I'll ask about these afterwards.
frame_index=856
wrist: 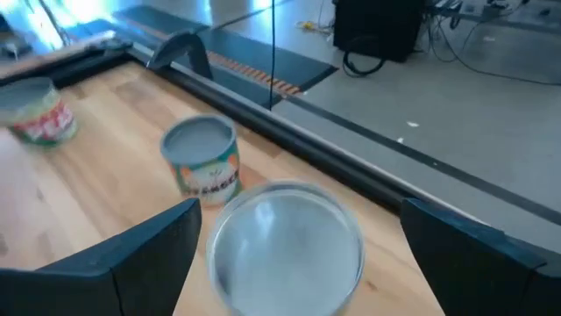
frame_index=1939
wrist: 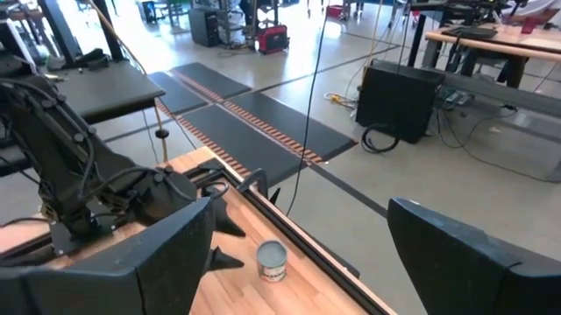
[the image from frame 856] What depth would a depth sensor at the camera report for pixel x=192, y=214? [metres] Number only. 0.10
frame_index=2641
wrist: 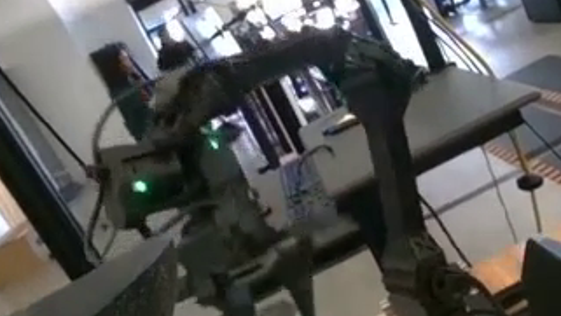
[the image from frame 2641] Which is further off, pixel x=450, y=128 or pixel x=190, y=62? pixel x=450, y=128
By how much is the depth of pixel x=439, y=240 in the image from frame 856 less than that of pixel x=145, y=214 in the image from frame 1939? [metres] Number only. 0.36
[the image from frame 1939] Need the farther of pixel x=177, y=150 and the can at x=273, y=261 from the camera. pixel x=177, y=150
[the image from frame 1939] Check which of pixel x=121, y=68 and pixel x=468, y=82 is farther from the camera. pixel x=468, y=82
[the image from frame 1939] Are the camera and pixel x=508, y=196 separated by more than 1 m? Yes
